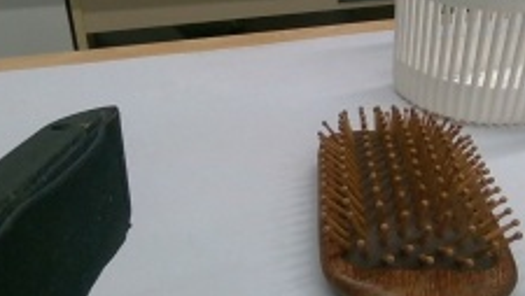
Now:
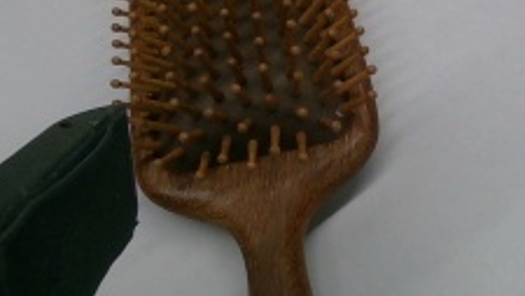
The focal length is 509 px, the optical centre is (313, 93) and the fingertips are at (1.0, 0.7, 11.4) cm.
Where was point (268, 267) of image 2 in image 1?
out of view
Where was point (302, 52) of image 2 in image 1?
[453, 215]
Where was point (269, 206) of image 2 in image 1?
out of view
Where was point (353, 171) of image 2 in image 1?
out of view
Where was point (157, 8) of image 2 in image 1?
[342, 174]
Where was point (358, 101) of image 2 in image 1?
[503, 245]
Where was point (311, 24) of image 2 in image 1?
[459, 197]
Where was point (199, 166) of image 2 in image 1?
[376, 265]
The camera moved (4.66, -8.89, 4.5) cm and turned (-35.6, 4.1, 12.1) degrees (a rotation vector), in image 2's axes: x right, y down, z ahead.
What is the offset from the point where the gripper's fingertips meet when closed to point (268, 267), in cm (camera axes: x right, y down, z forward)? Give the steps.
In image 1: out of view, so can't triangulate
Estimated depth ≈ 14.3 cm
Right of the camera = (x − centre x) × depth ÷ focal length = (268 − 313) × 14.3 ÷ 509 = -1.3 cm
Down from the camera = (y − centre y) × depth ÷ focal length = (267 − 93) × 14.3 ÷ 509 = 4.9 cm
Offset = (right, down, depth) − fingertips = (-1.3, 4.9, 14.3) − (1.0, 0.7, 11.4) = (-2.3, 4.2, 2.9) cm
Between the fingers? no
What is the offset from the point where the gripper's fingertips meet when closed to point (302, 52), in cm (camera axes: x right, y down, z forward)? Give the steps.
In image 1: (453, 215)
Lens distortion: small
With the camera's turn undone = (453, 215) rotated by (35.6, -4.1, -12.1) degrees = (410, -142)
Disparity in y = -142 − 52 = -194 px
Pixels from centre = -142 − 93 = -235 px
Depth = (focal length × move down − pixels from centre × move ahead) ÷ disparity = (509 × (-8.89) − (-235) × 4.5) ÷ (-194) = (-4525.01 − (-1057.5)) ÷ (-194) = -3467.51 ÷ (-194) = 17.9 cm
Right of the camera = (x − centre x) × depth ÷ focal length = (302 − 313) × 17.9 ÷ 509 = -0.4 cm
Down from the camera = (y − centre y) × depth ÷ focal length = (52 − 93) × 17.9 ÷ 509 = -1.4 cm
Offset = (right, down, depth) − fingertips = (-0.4, -1.4, 17.9) − (1.0, 0.7, 11.4) = (-1.4, -2.1, 6.5) cm
Between the fingers? no
